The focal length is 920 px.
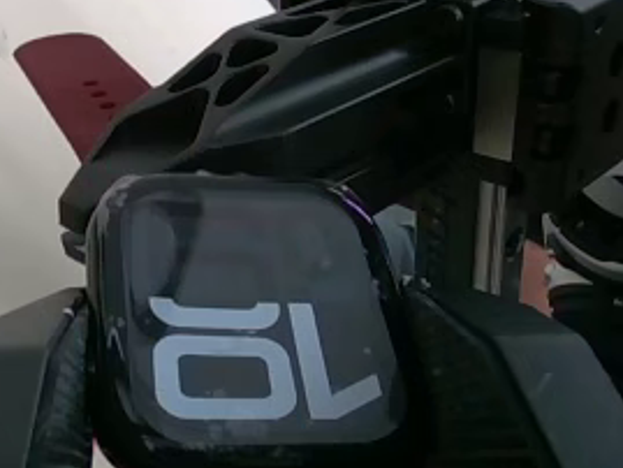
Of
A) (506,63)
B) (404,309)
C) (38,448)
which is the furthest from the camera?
(506,63)

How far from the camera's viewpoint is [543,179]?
0.153 meters

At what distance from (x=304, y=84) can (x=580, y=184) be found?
0.204 feet

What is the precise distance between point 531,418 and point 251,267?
35 mm

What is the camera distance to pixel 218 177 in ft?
0.343

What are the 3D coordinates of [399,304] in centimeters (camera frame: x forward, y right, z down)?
(9.9, 0.9, 0.8)

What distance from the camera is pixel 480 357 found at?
0.266 ft

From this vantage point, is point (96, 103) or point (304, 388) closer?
point (304, 388)

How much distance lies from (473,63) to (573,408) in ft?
0.262

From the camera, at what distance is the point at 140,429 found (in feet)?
0.268

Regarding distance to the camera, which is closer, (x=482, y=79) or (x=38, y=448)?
(x=38, y=448)

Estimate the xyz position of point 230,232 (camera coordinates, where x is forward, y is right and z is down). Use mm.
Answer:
(98, -9, 0)

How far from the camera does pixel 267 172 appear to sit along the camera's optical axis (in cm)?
11.5

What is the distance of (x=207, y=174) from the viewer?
4.19 inches

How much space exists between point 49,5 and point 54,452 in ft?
0.945

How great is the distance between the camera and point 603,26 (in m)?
0.143

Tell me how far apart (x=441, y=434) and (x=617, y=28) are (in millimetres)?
84

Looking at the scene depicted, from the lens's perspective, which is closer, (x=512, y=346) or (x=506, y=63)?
(x=512, y=346)

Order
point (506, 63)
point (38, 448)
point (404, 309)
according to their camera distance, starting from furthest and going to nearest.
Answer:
point (506, 63), point (404, 309), point (38, 448)

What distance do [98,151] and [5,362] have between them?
0.152 feet

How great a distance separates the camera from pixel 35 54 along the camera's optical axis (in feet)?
0.570

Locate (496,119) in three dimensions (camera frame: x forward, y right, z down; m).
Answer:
(0.145, 0.028, -0.017)

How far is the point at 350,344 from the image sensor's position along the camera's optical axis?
0.093m
